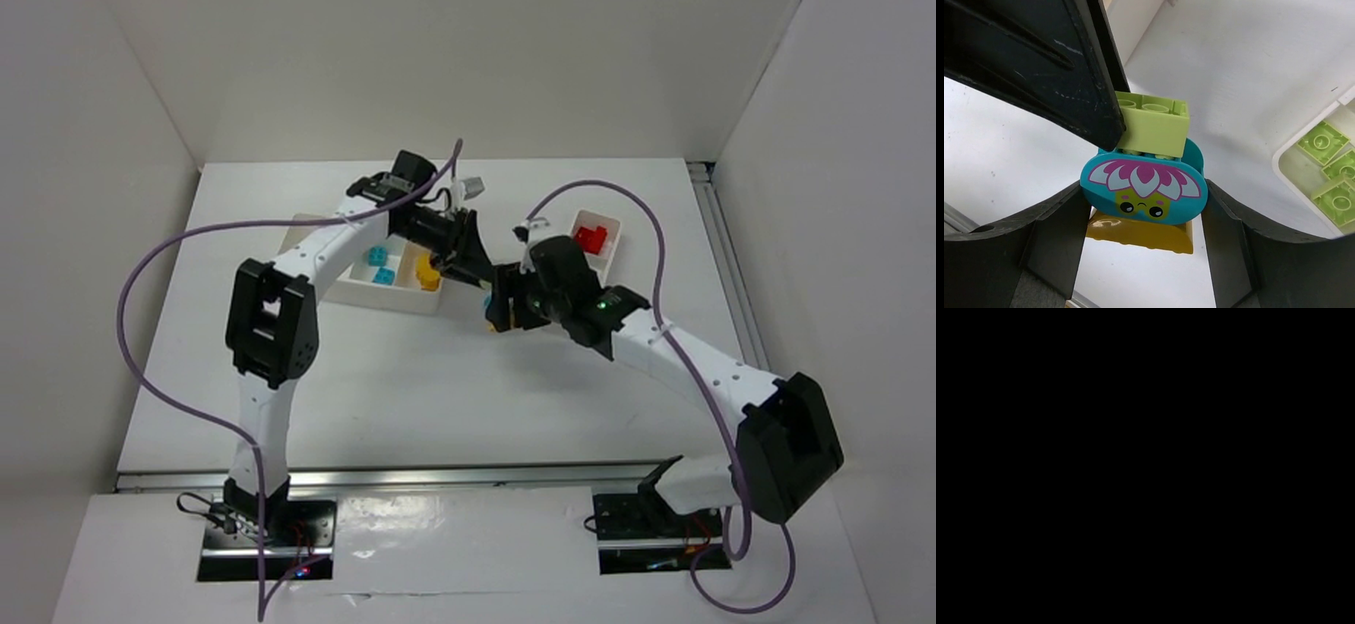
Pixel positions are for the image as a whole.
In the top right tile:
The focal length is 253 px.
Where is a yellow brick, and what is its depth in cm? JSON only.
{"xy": [1144, 234], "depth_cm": 13.5}
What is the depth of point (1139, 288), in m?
0.303
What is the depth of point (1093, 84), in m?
0.095
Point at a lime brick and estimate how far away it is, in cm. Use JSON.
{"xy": [1153, 123], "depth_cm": 10.8}
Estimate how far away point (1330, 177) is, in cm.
23.6
